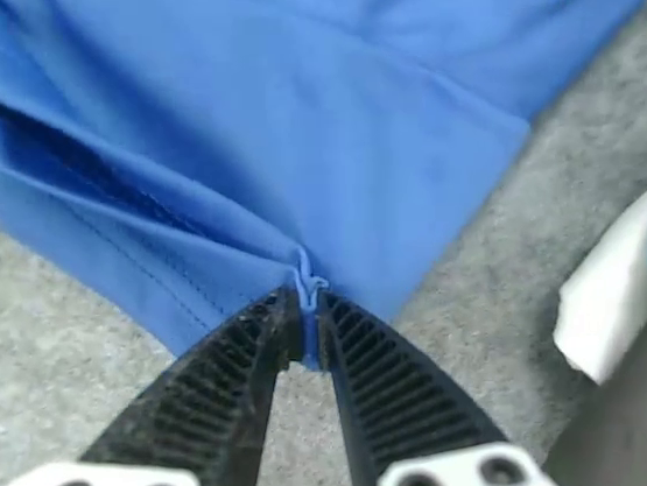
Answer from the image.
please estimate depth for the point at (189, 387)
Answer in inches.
Somewhere near 3.8 in.
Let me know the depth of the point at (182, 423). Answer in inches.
About 3.6 in from the camera.
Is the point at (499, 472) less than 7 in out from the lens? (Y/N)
Y
